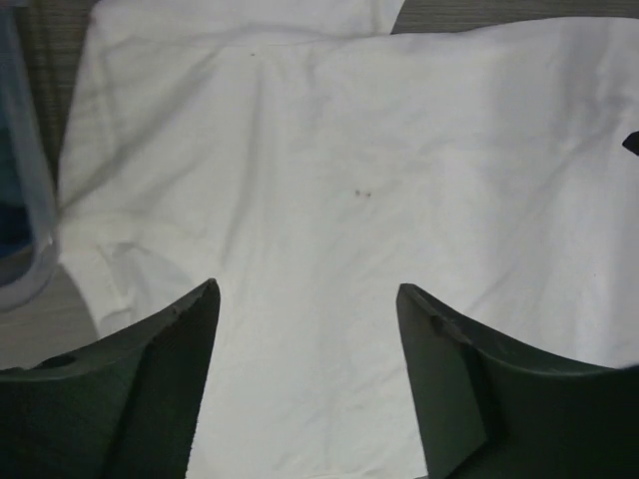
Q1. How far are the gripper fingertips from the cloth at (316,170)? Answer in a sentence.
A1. I estimate 222mm.

